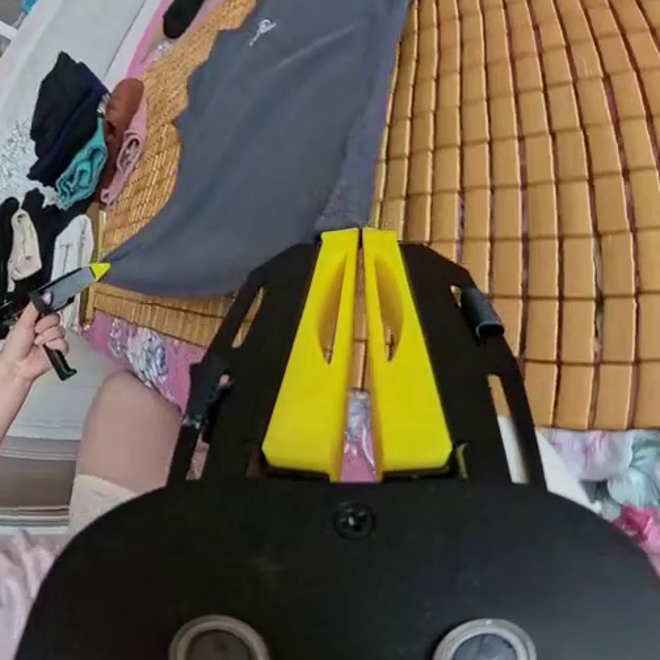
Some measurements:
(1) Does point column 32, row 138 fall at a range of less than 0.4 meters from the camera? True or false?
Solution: False
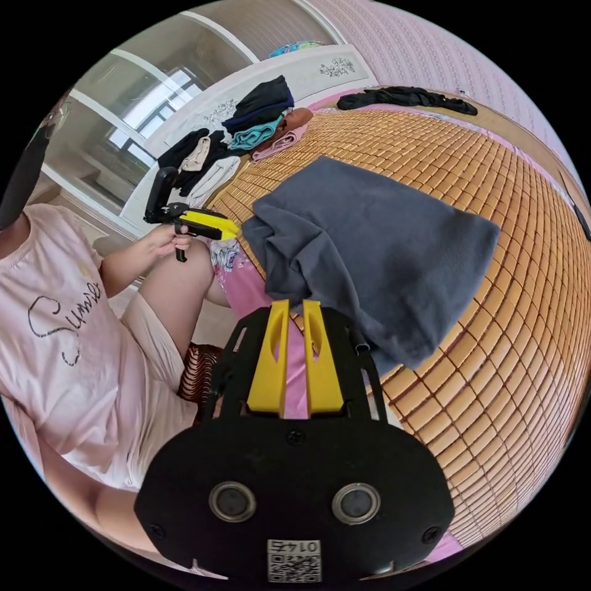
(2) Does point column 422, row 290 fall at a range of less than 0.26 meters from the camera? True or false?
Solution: True
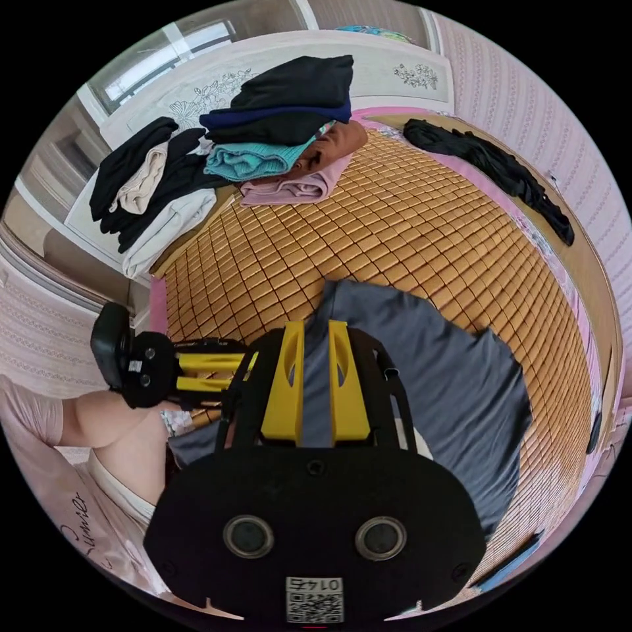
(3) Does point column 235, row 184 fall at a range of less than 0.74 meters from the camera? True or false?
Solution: True
